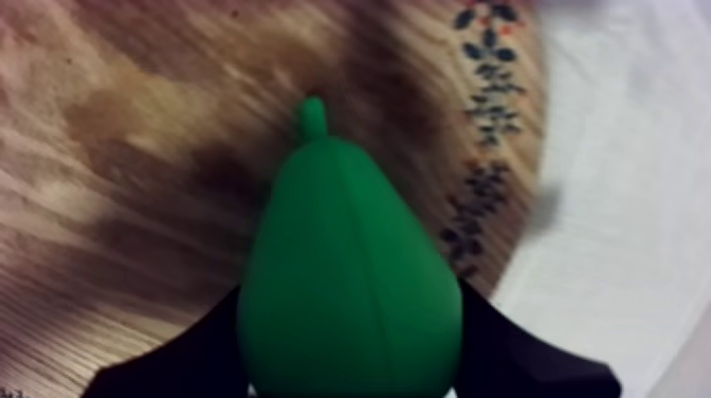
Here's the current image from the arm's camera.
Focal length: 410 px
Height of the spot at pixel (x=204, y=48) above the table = 0.0 inches
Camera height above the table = 4.8 inches
